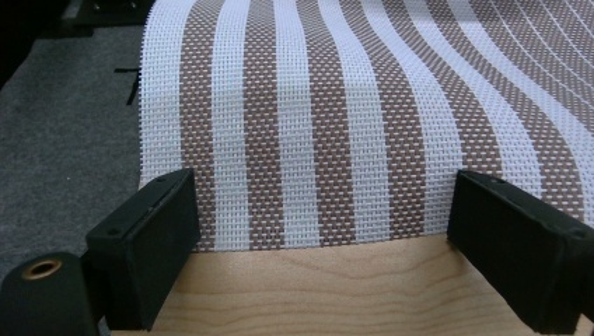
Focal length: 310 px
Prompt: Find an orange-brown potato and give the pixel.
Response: There isn't an orange-brown potato in this view.

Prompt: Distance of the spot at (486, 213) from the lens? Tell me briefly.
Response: Looks like 3.0 inches.

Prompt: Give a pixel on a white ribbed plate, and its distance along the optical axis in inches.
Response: This photo doesn't show any white ribbed plate.

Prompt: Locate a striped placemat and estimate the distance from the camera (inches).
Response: (315, 126), 4.2 inches

